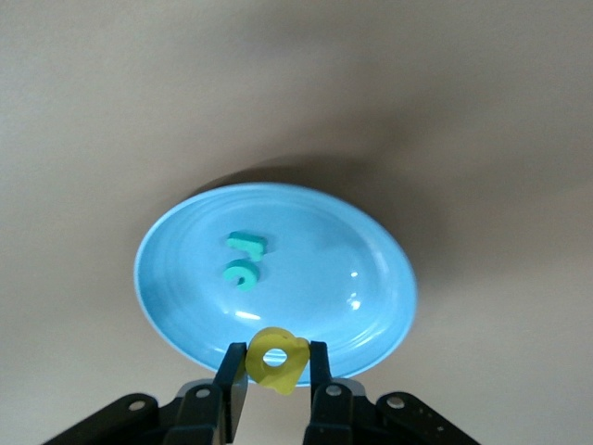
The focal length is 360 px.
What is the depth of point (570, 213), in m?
0.225
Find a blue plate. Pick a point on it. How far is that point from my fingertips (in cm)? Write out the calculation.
Where the fingertips would meet: at (276, 362), depth: about 16.4 cm
Blue plate: at (336, 285), depth: about 26.3 cm
Forward = object depth - fingertip depth = 26.3 - 16.4 = 9.9 cm
Right of the fingertips: about 3.8 cm
Down from the fingertips: about -1.9 cm
Total distance = sqrt(forward^2 + right^2 + down^2) = sqrt(9.9^2 + 3.8^2 + (-1.9)^2) = 10.8 cm
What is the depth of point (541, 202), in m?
0.222
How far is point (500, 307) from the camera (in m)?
0.274
